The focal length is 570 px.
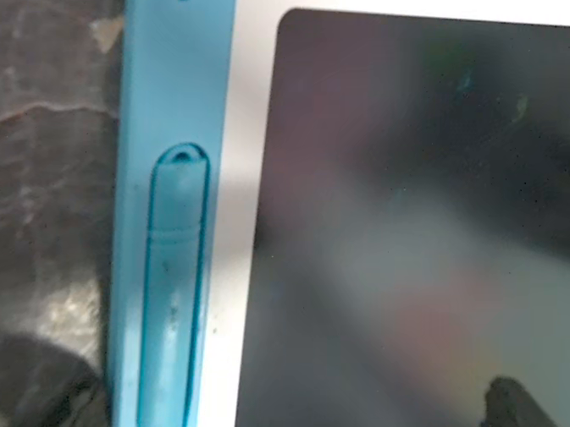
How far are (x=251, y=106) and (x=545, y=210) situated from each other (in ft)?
0.367

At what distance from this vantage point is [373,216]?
12.3cm

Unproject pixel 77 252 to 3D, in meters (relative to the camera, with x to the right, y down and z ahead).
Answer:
(-0.032, 0.005, 0.090)

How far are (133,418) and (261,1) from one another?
70 mm

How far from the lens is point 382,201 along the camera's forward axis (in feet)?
0.405

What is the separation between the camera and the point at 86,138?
0.274ft

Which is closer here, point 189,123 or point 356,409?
point 189,123

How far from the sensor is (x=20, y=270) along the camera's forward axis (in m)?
0.086

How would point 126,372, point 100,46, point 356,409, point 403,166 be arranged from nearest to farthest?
point 100,46, point 126,372, point 403,166, point 356,409

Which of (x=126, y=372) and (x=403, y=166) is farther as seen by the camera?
(x=403, y=166)

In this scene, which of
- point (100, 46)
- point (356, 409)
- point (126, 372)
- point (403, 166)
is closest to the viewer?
point (100, 46)

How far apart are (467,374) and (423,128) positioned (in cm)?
8.0

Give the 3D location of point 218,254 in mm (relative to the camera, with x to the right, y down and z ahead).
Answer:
(-11, 6, 102)

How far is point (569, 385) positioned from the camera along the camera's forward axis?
0.745ft

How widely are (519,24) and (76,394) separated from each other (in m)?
0.117

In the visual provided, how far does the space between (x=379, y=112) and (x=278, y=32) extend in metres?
0.031

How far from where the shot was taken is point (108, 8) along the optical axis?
0.255 ft

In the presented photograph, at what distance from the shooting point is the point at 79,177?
8.5 centimetres

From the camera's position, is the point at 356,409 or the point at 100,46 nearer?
the point at 100,46

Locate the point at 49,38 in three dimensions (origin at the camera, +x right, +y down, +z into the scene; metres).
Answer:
(-0.032, -0.023, 0.075)

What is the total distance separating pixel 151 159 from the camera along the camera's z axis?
8.8 centimetres

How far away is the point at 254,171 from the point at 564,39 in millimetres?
98

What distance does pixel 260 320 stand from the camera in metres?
0.114
